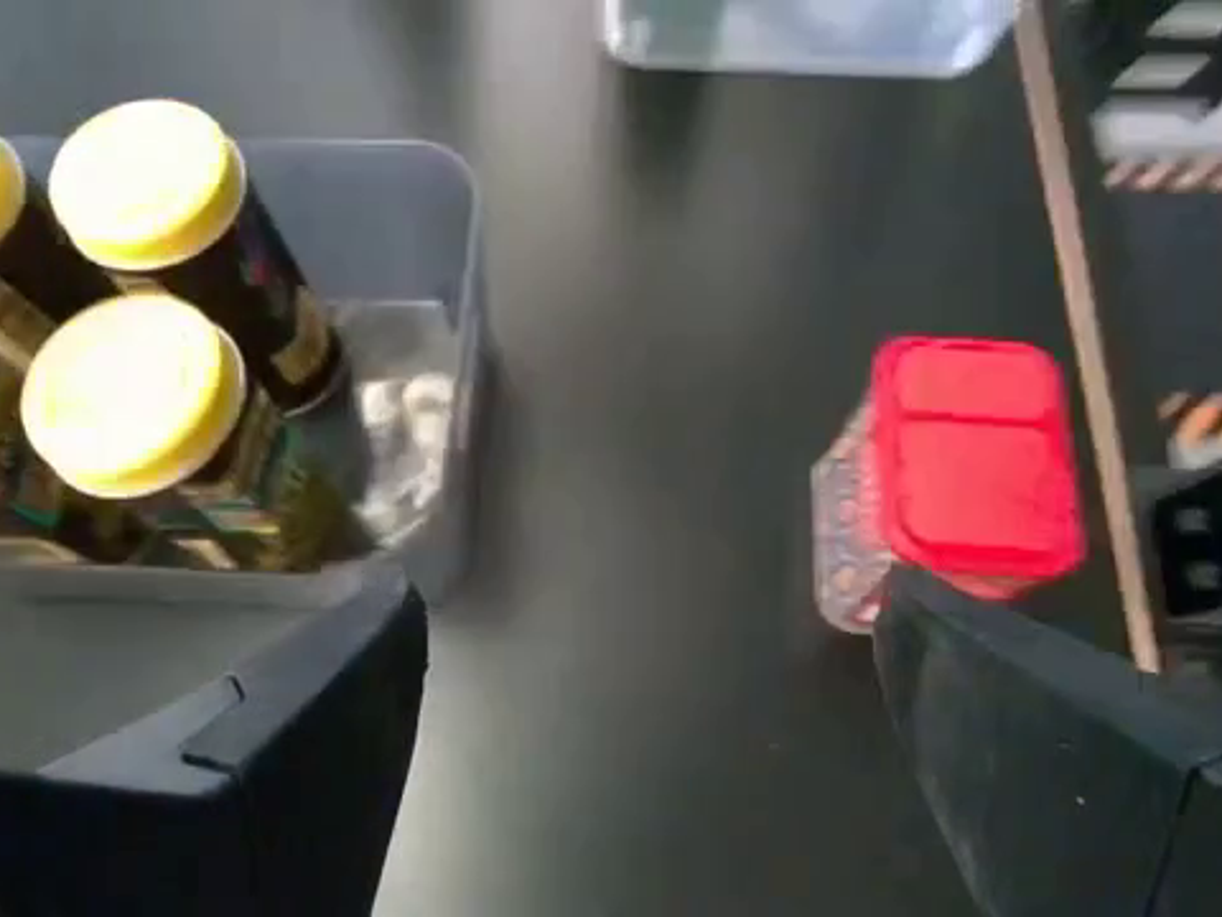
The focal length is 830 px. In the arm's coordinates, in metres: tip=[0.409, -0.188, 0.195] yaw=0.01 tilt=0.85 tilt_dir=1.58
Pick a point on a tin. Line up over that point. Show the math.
Tin: at (973, 459)
Spot straight below the gripper: (610, 791)
Gap right in the image: about 0.092 m
Gap up in the image: about 0.066 m
Image right, in the arm's axes = (cos(yaw), sin(yaw)) = (cos(0.01), sin(0.01)) = (1.000, 0.010)
Image up, in the arm's axes = (-sin(yaw), cos(yaw)) = (-0.010, 1.000)
Move = gap right * image right + gap up * image up = 0.092 * (1.000, 0.010) + 0.066 * (-0.010, 1.000) = (0.091, 0.067) m
Target = tip + move = (0.409, -0.188) + (0.091, 0.067) = (0.500, -0.121) m
Distance to move = sqrt(0.091^2 + 0.067^2) = 0.113 m
Lined up before the move (within 0.02 m)? 0.113 >= 0.02, so no
